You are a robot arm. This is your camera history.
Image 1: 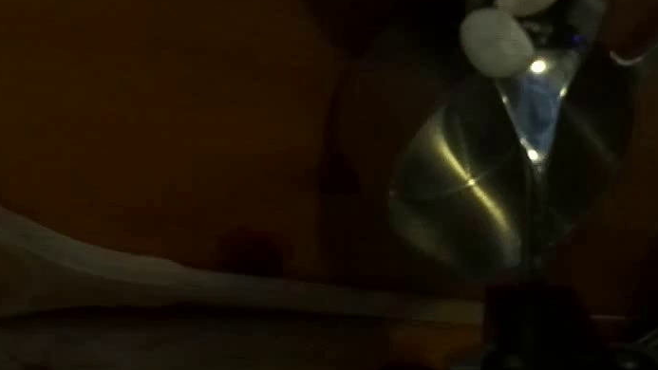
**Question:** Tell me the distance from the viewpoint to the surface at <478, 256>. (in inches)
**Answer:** Around 8.9 in

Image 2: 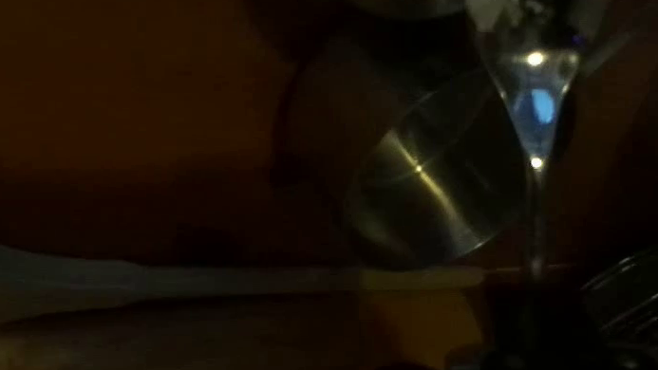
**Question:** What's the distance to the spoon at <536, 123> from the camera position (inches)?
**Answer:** Around 5.6 in

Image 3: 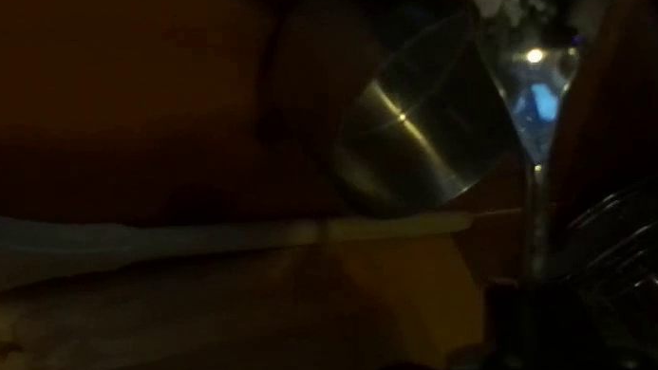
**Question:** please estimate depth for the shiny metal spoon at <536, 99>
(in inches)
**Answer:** Around 5.6 in

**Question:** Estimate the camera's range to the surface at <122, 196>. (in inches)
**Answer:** Around 10.7 in

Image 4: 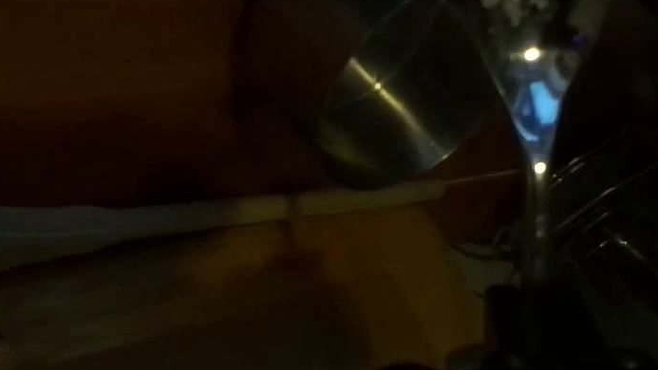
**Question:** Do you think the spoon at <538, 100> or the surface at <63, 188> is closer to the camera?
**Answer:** The spoon at <538, 100>

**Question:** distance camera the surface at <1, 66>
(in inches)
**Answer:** Around 8.2 in

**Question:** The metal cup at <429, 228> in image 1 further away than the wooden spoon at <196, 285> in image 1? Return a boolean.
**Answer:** False

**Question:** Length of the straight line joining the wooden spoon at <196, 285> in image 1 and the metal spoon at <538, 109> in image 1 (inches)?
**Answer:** Around 7.1 in

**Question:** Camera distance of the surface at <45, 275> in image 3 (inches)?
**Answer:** Around 10.8 in

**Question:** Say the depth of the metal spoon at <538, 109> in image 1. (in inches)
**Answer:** Around 5.3 in

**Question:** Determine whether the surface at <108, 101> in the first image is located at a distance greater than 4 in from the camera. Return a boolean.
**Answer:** True

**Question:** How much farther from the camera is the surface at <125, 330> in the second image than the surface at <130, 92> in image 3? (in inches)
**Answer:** 2.4 in

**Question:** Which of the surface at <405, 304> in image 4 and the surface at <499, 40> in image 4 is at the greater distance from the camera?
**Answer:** The surface at <405, 304> in image 4

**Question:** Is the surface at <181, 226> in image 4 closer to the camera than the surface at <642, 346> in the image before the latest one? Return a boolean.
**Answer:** True

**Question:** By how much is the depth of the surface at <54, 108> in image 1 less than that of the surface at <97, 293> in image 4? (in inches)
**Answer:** 3.0 in

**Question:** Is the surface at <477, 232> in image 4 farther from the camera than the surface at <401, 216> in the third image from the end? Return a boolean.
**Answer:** True

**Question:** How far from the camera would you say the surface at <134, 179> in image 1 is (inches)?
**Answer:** Around 9.6 in

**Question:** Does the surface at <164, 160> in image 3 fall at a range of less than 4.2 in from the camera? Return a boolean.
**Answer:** False

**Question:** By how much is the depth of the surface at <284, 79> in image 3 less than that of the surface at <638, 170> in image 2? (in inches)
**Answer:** 5.2 in

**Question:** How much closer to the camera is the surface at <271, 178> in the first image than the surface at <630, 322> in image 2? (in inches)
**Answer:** 5.6 in

